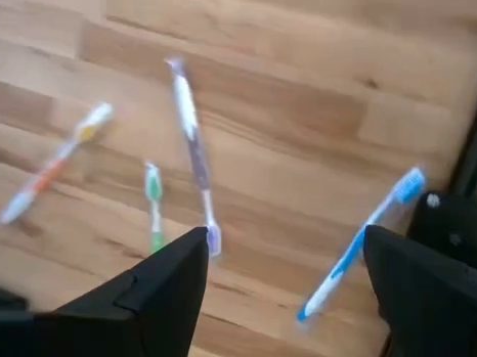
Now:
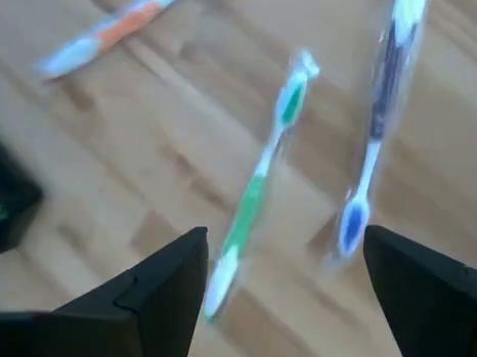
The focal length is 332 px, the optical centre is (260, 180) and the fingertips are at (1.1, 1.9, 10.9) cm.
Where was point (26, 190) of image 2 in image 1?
[13, 304]
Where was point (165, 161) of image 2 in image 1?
[100, 245]
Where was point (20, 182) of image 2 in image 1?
[8, 300]
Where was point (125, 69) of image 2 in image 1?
[53, 201]
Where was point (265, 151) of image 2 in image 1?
[153, 217]
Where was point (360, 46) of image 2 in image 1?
[178, 146]
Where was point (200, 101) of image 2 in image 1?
[106, 203]
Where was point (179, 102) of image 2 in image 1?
[95, 208]
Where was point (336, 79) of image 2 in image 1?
[173, 165]
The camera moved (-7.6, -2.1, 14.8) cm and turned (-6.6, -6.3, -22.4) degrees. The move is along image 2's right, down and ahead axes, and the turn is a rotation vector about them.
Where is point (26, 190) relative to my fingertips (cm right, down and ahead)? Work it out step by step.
In image 1: (13, 304)
Lens distortion: small, but there's too little parallax to triangulate reliably
Depth by eye ~ 27.0 cm
Right of the camera ~ -19.4 cm
Down from the camera ~ 0.8 cm
From the fingertips = (right, down, depth) - fingertips = (-19.4, 0.8, 27.0) - (1.1, 1.9, 10.9) = (-20.5, -1.1, 16.1) cm
Between the fingers? no
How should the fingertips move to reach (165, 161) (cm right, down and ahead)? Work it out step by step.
In image 1: (100, 245)
Lens distortion: small, but there's too little parallax to triangulate reliably
Depth by eye ~ 23.4 cm
Right of the camera = (x - centre x) * depth / focal length = (165 - 260) * 23.4 / 332 = -6.7 cm
Down from the camera = (y - centre y) * depth / focal length = (161 - 180) * 23.4 / 332 = -1.3 cm
From the fingertips = (right, down, depth) - fingertips = (-6.7, -1.3, 23.4) - (1.1, 1.9, 10.9) = (-7.8, -3.2, 12.5) cm
Between the fingers? no
